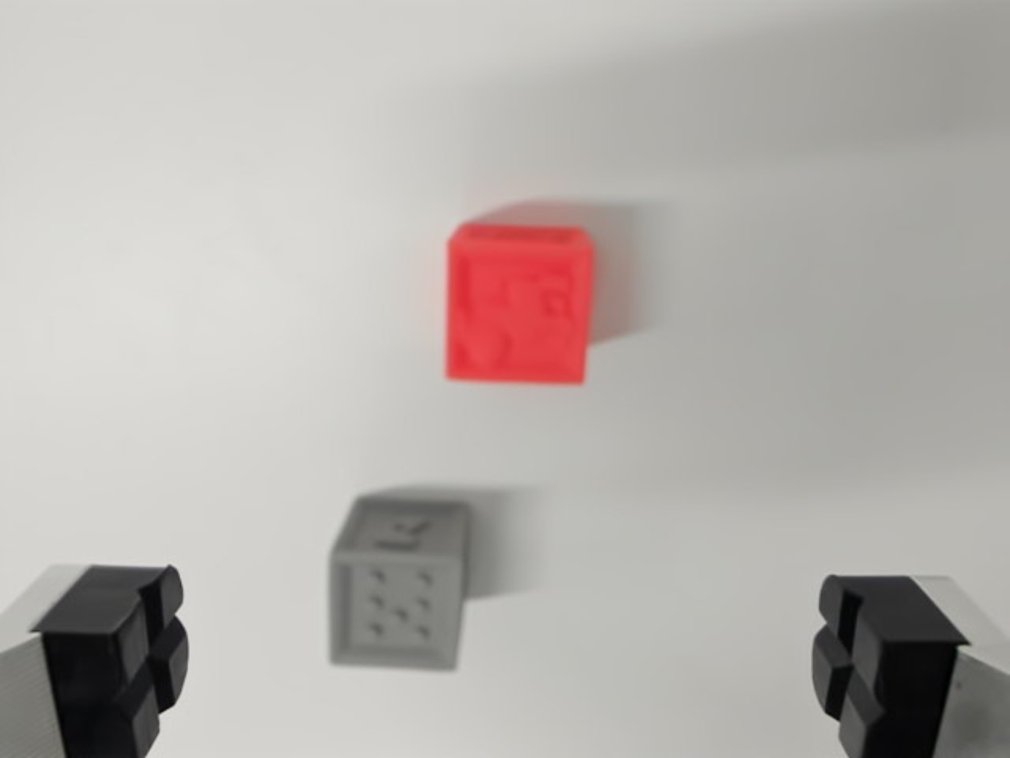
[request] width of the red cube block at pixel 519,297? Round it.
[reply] Something like 2in.
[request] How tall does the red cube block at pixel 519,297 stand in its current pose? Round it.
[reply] I'd say 2in.
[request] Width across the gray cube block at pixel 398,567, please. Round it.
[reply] My estimate is 2in.
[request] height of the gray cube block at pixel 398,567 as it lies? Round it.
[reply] Its top is 2in up.
